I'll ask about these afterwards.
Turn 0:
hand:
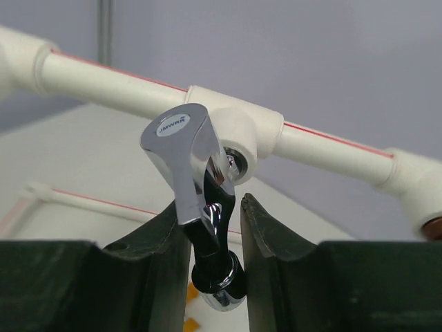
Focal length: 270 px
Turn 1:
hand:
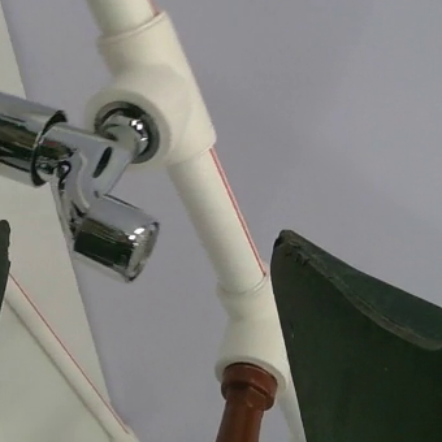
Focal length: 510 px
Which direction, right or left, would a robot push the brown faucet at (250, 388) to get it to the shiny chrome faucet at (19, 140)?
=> left
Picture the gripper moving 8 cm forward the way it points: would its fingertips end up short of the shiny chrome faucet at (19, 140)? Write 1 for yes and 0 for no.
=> 0
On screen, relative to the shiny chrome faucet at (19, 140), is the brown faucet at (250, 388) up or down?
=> down
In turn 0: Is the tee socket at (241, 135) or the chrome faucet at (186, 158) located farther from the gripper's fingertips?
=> the chrome faucet
